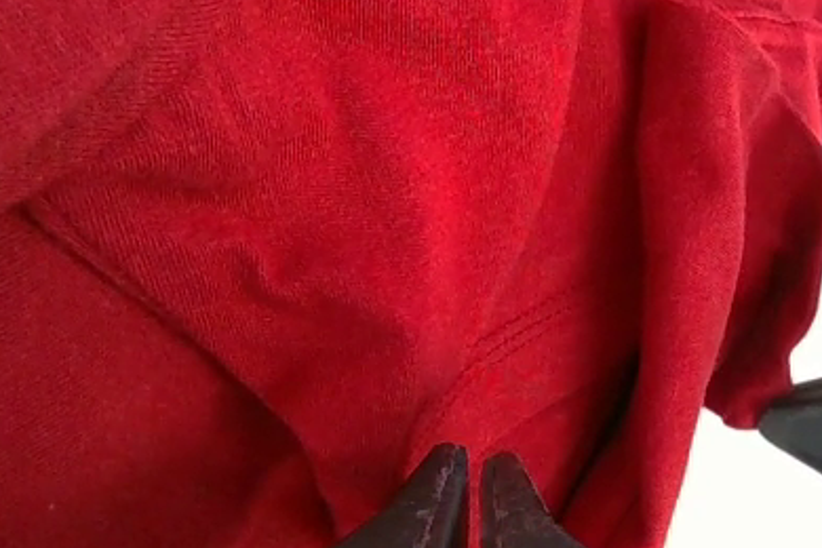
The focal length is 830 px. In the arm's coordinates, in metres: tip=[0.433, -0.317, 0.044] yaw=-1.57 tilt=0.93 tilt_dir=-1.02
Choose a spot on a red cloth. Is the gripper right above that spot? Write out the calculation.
Red cloth: at (266, 169)
Where the gripper would land: (431, 427)
Offset right in the picture ~ -0.025 m
Offset up in the picture ~ 0.052 m
Picture right, in the arm's axes = (cos(yaw), sin(yaw)) = (cos(-1.57), sin(-1.57)) = (0.001, -1.000)
Picture up, in the arm's axes = (-sin(yaw), cos(yaw)) = (1.000, 0.001)
Move = offset right * picture right + offset up * picture up = -0.025 * (0.001, -1.000) + 0.052 * (1.000, 0.001) = (0.052, 0.025) m
New position = tip + move = (0.433, -0.317) + (0.052, 0.025) = (0.485, -0.292) m
Distance to move = sqrt(0.052**2 + 0.025**2) = 0.058 m
Lined up (within 0.02 m)? 0.058 >= 0.02, so no
